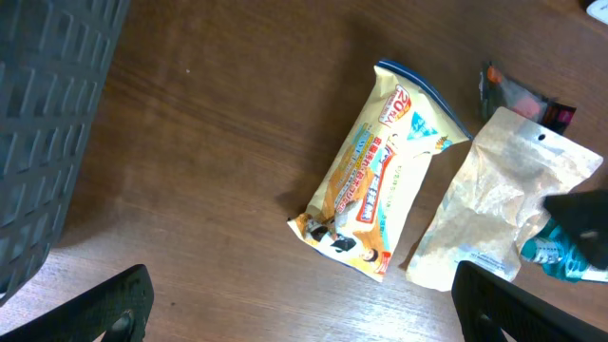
Suppose the orange-and-yellow packet at 408,126 leans over sideways onto the blue bottle at 549,250. Which side of the orange-and-yellow packet at 408,126 should be propped, left or right, camera's view? right
If the gripper closed right now aiming at the blue bottle at 549,250, on which side of the blue bottle at 549,250, from the camera's view, would the gripper close, left or right? left
In a top-to-bottom list of what's in the photo, would the orange-and-yellow packet at 408,126 be placed after the blue bottle at 549,250? no
